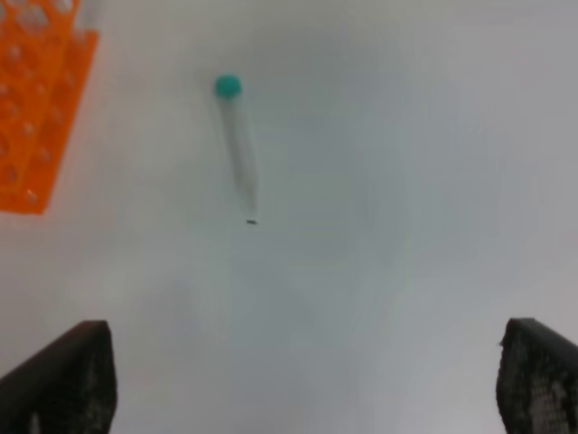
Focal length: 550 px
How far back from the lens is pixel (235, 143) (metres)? 0.467
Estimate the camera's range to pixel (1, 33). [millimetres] 443
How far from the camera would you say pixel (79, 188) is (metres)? 0.448
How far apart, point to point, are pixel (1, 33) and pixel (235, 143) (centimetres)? 20.3
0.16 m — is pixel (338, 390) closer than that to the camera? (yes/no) no
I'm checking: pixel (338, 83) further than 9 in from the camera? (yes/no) yes
